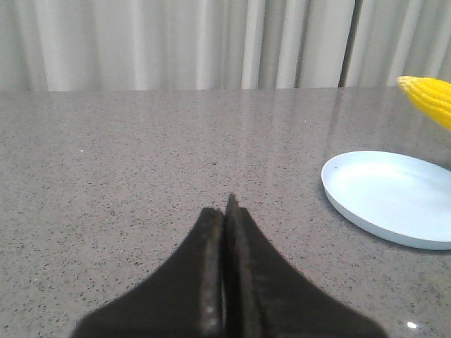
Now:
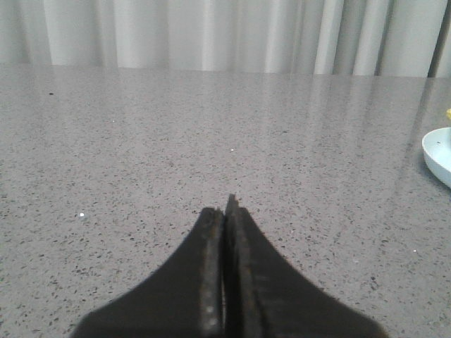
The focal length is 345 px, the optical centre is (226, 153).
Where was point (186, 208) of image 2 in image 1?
[130, 260]
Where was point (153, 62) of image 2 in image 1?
[85, 84]
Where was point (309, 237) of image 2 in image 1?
hidden
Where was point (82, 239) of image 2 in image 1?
[40, 305]
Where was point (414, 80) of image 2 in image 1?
[327, 91]
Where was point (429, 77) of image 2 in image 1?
[340, 87]
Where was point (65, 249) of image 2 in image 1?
[27, 317]
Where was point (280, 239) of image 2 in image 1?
hidden
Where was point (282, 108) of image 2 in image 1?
[213, 135]
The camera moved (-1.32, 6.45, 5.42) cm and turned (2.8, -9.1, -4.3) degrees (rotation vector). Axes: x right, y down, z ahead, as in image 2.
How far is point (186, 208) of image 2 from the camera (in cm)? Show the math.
In image 1: (130, 260)
Lens distortion: small
With the camera's turn undone = (130, 260) rotated by (-2.8, 9.1, 4.3) degrees = (178, 270)
Parallax in y = 270 - 208 = 62 px
Pixels from centre = 270 - 153 = 117 px
Depth = (focal length × move down - pixels from centre × move ahead) / parallax = (345 × 6.45 - 117 × 5.42) / 62 = (2225.25 - 634.14) / 62 = 1591.11 / 62 = 25.7 cm
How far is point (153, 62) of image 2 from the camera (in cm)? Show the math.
In image 1: (85, 84)
Lens distortion: small
With the camera's turn undone = (85, 84) rotated by (-2.8, 9.1, 4.3) degrees = (151, 97)
Parallax in y = 97 - 62 = 35 px
Pixels from centre = 97 - 153 = -56 px
Depth = (focal length × move down - pixels from centre × move ahead) / parallax = (345 × 6.45 - (-56) × 5.42) / 35 = (2225.25 - (-303.52)) / 35 = 2528.77 / 35 = 72.3 cm
